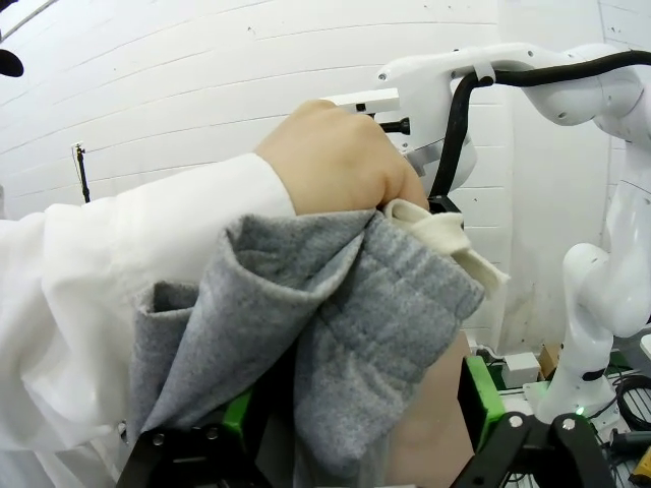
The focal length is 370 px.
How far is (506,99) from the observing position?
1.46 meters

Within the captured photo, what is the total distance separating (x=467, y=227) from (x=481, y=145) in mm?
398

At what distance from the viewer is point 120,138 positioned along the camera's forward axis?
5.939 ft

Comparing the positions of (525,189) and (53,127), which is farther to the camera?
(53,127)

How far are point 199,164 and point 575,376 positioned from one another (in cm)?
181.4

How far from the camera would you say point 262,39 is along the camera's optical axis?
1587 millimetres

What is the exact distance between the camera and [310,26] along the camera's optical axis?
154.9 cm

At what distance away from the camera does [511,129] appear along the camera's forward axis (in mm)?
1476

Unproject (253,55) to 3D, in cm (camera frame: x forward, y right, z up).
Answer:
(161.7, -34.6, 95.1)

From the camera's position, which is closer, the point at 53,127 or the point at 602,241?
the point at 602,241

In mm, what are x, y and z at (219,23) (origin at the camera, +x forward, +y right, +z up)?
(1571, -532, 1139)

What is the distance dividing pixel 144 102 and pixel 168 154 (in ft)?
1.09

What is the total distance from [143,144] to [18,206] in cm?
138.7

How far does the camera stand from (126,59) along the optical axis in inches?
65.09

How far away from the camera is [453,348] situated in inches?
29.95

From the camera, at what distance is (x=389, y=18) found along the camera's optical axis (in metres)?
1.49

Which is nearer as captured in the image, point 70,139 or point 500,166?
point 500,166
